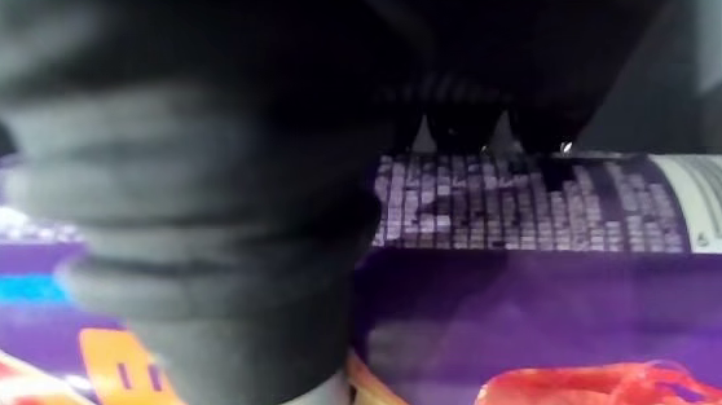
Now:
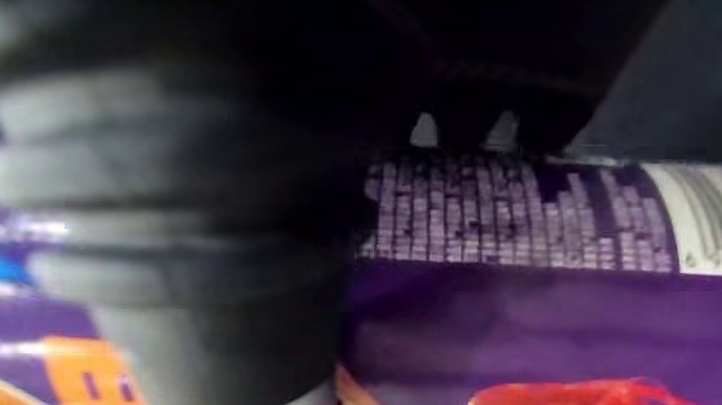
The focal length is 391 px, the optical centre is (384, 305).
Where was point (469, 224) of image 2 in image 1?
moved
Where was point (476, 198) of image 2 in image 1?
moved
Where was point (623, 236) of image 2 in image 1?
moved
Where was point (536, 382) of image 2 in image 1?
moved
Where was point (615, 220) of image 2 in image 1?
moved
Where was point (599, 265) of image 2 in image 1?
moved
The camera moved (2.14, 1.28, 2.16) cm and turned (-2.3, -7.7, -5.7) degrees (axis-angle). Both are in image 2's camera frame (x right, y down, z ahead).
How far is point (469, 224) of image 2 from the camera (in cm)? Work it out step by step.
In image 1: it moved, so can't triangulate
Depth ≈ 7.0 cm
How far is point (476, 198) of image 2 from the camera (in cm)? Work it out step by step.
In image 1: it moved, so can't triangulate
Depth ≈ 7.3 cm
